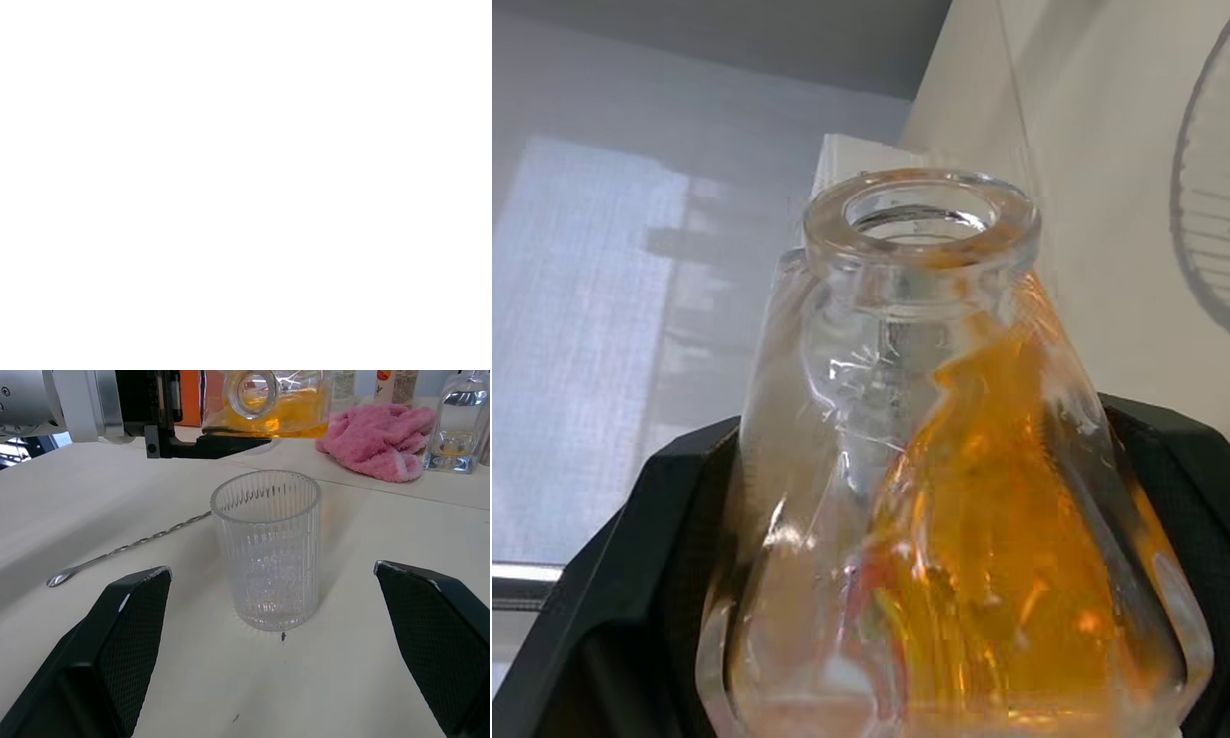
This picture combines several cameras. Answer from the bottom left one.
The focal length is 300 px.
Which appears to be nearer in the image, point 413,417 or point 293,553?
point 293,553

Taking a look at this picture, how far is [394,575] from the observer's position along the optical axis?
9.1 centimetres

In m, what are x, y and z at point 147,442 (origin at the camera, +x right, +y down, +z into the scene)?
(-0.064, -0.072, 0.197)

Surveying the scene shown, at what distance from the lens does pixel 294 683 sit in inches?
7.22

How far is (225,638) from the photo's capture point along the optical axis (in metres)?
0.218

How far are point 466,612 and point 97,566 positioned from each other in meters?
0.308

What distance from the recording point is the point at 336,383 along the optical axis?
54.7 cm

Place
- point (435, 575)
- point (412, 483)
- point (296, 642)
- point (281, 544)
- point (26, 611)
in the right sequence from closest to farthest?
point (435, 575)
point (281, 544)
point (296, 642)
point (26, 611)
point (412, 483)

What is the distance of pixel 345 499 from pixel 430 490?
94 mm

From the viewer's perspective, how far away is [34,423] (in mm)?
187

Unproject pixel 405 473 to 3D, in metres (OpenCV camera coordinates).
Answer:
(0.187, -0.092, 0.347)

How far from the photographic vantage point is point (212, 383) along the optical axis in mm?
183

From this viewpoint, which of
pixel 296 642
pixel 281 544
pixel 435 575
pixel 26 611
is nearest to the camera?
pixel 435 575

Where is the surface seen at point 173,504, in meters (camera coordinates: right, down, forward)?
(-0.092, -0.061, 0.385)

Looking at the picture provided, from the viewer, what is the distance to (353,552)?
0.879ft

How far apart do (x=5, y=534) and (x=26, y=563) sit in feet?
0.318

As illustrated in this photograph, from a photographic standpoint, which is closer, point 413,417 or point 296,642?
point 296,642

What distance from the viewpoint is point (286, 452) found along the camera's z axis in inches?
18.77

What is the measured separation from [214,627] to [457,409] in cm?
34.8

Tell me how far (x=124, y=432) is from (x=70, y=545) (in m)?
0.200

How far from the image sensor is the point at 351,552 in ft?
0.881

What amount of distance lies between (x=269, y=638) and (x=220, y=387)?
16.8cm
